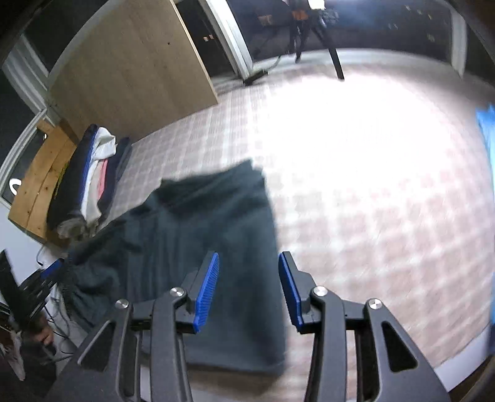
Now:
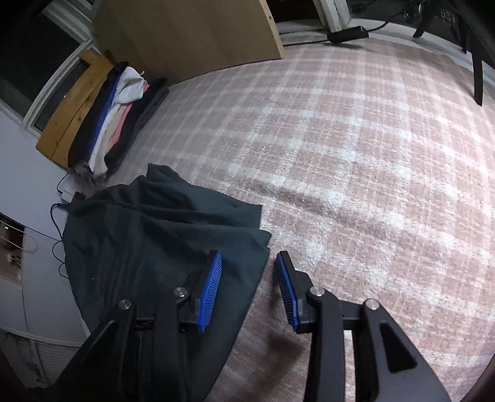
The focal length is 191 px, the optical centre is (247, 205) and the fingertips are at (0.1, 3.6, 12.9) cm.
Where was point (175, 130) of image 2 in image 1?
[159, 167]
